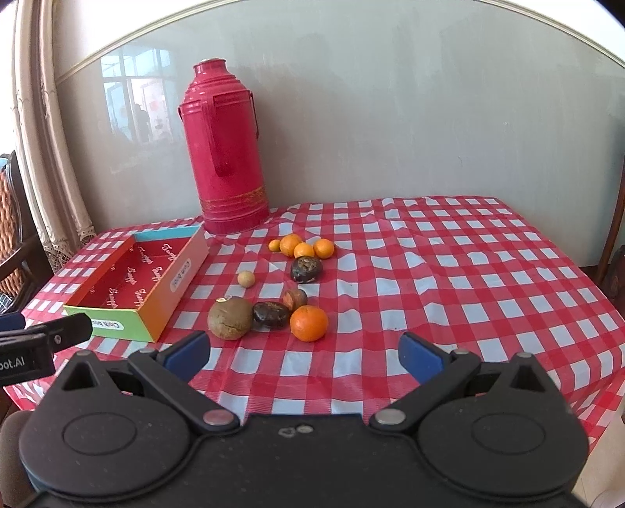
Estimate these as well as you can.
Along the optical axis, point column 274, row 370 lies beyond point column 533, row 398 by 23.5 cm.
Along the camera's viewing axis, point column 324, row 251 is 44.7 cm out.
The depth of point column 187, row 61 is 52.1 cm.
